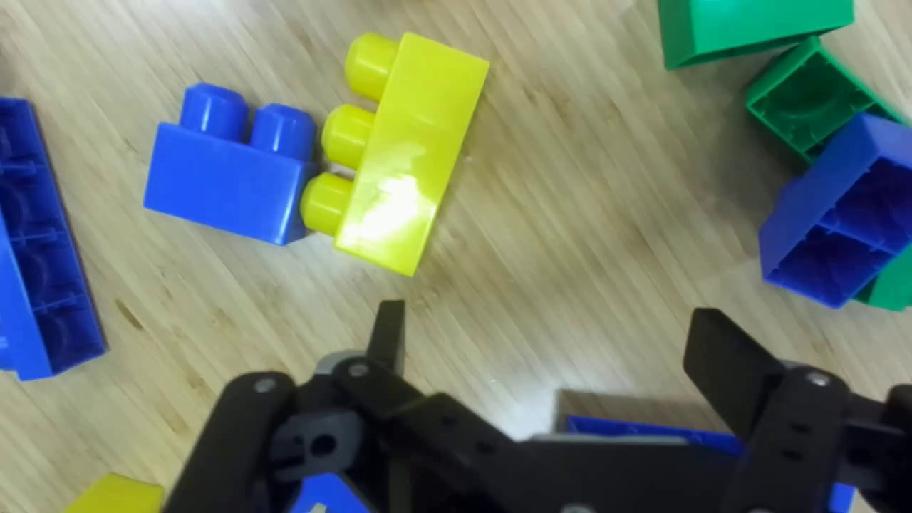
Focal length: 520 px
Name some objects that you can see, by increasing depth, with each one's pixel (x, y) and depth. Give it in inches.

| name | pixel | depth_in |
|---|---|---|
| blue toy block | [838, 225] | 7.7 |
| blue toy block | [203, 169] | 8.7 |
| yellow toy block | [403, 155] | 8.7 |
| green toy block | [806, 95] | 8.9 |
| blue toy block | [49, 326] | 9.6 |

